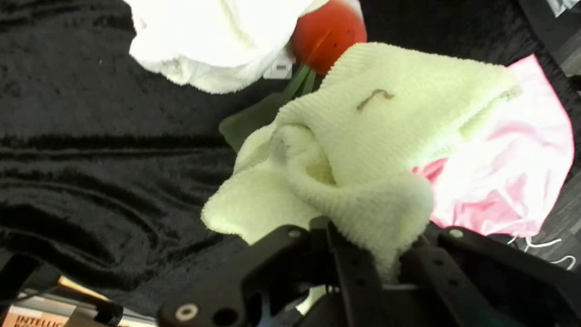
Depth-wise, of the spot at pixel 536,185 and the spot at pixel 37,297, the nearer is the spot at pixel 536,185.
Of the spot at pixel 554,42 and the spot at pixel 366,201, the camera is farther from the spot at pixel 554,42.
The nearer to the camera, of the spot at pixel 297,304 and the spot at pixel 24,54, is the spot at pixel 297,304.
